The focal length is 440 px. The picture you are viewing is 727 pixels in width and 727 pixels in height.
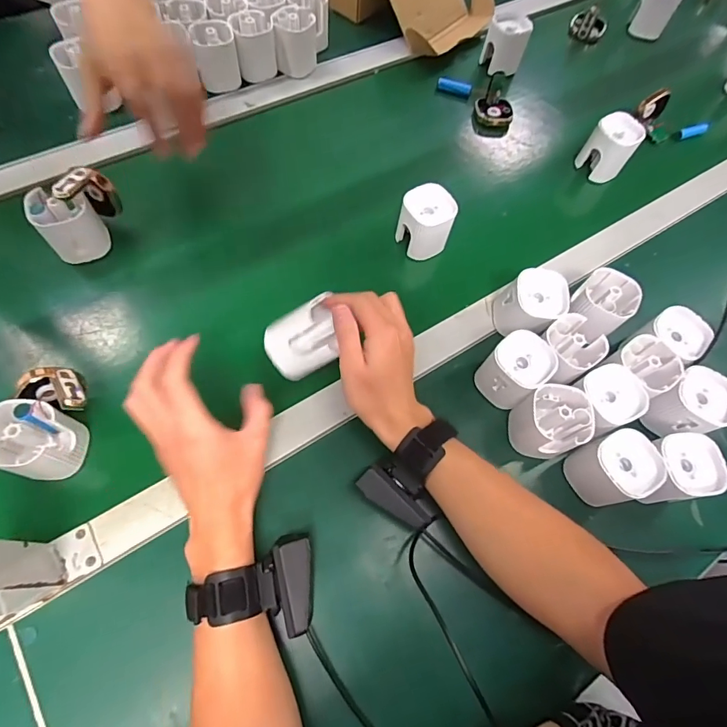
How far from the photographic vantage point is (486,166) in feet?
1.952

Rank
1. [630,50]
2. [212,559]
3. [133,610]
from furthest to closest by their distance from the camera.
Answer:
[630,50] > [133,610] > [212,559]

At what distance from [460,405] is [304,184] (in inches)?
16.18

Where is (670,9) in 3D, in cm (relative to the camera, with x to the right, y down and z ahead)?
(51.8, -59.7, 74.8)

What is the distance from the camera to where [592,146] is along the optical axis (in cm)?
60.4

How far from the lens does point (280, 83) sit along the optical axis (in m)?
0.656

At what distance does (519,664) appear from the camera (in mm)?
396

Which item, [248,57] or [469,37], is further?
[469,37]

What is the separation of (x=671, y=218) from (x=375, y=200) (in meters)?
0.390

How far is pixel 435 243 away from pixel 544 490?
0.975 ft

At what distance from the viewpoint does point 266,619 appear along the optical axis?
33.8cm

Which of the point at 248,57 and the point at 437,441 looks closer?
the point at 437,441

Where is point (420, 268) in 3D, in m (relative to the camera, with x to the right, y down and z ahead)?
(0.078, -0.130, 0.605)

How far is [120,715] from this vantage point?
0.338 meters

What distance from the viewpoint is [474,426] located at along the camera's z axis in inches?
18.60

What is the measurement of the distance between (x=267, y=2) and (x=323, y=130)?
0.191 metres

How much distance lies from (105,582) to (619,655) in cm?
39.5

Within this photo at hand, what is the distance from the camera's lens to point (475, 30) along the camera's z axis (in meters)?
0.728

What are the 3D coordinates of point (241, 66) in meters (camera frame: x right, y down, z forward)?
(-0.171, -0.416, 0.621)

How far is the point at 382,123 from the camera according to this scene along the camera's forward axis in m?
0.650

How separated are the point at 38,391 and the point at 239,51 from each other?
511 millimetres

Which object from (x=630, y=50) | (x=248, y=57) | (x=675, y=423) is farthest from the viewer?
(x=630, y=50)

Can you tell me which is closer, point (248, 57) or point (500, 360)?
point (500, 360)
